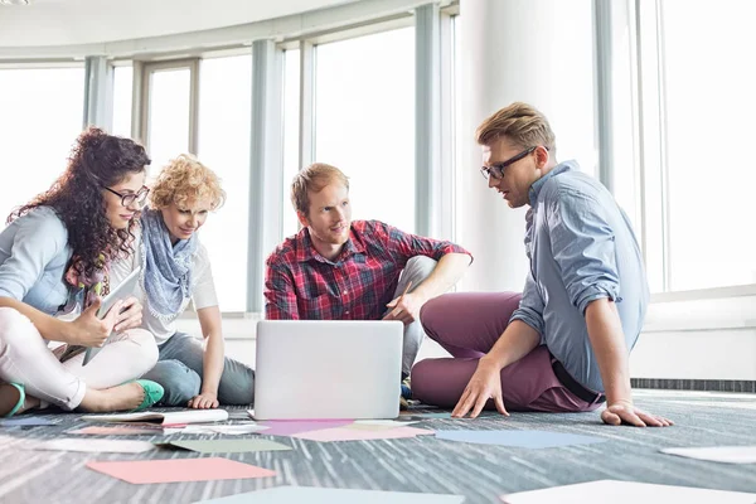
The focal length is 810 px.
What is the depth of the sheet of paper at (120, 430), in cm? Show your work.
Edge pixels: (69, 430), (163, 430)
Real size: about 16.6 cm
Apparent size = 163 - 69 = 94 px
Distance = focal length * real size / apparent size = 810 * 16.6 / 94 = 143.0 cm
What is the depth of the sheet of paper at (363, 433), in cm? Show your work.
Edge pixels: (293, 436), (428, 430)
Real size: about 23.2 cm
Apparent size = sqrt((428 - 293)^2 + (436 - 430)^2) = 135 px
Distance = focal length * real size / apparent size = 810 * 23.2 / 135 = 139.2 cm
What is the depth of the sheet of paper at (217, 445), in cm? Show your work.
Edge pixels: (165, 447), (280, 442)
Real size: about 16.9 cm
Apparent size = sqrt((280 - 165)^2 + (447 - 442)^2) = 115 px
Distance = focal length * real size / apparent size = 810 * 16.9 / 115 = 119.0 cm
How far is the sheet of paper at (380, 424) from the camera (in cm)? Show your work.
Edge pixels: (351, 423), (417, 423)
Real size: about 12.7 cm
Apparent size = 417 - 351 = 66 px
Distance = focal length * real size / apparent size = 810 * 12.7 / 66 = 155.9 cm
